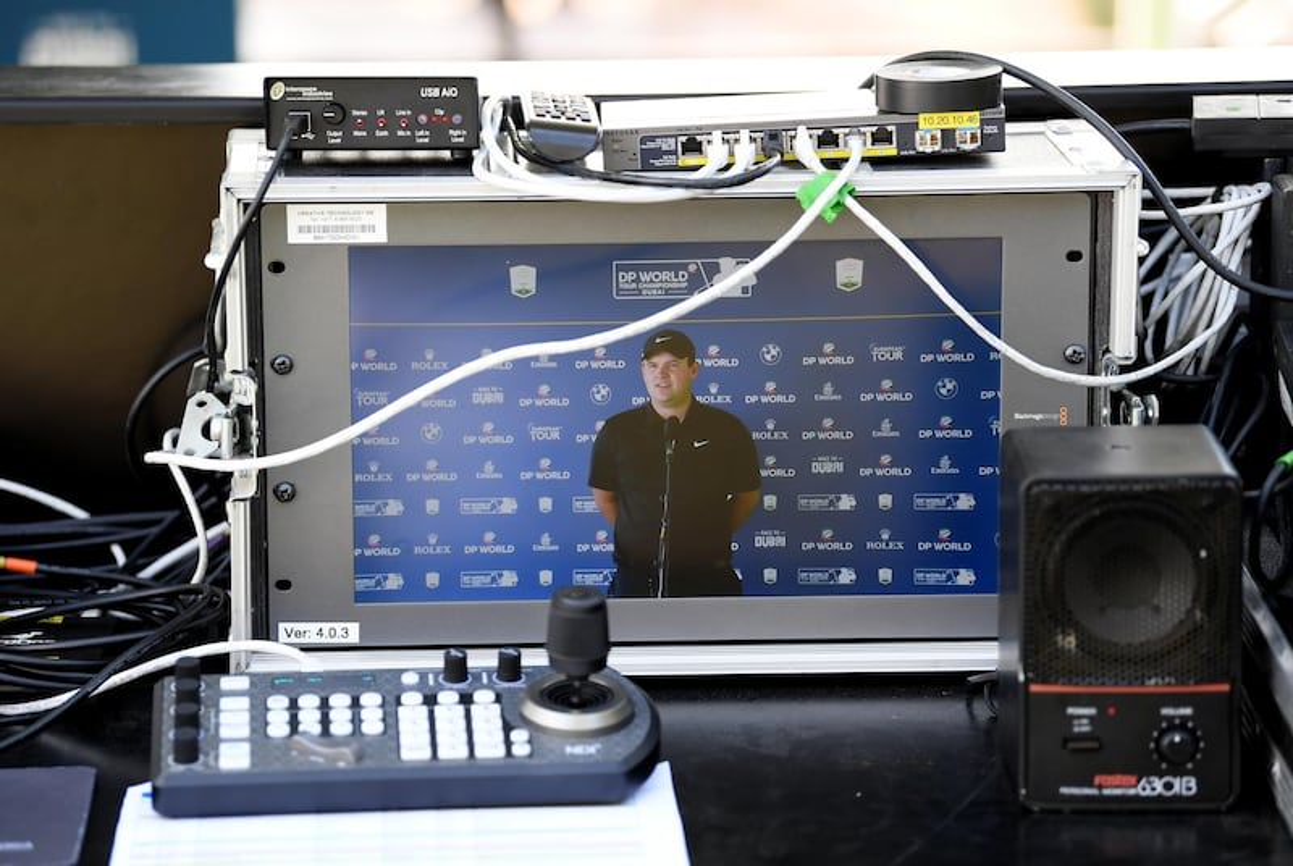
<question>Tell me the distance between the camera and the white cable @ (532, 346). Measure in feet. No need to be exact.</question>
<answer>About 5 feet.</answer>
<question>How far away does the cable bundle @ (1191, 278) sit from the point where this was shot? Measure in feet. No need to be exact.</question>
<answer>About 5 feet.</answer>
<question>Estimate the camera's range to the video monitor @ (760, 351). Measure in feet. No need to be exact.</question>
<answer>About 5 feet.</answer>
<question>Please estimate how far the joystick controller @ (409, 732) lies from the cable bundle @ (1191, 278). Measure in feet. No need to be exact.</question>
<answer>About 2 feet.</answer>
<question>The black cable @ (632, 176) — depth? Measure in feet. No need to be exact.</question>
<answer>About 5 feet.</answer>
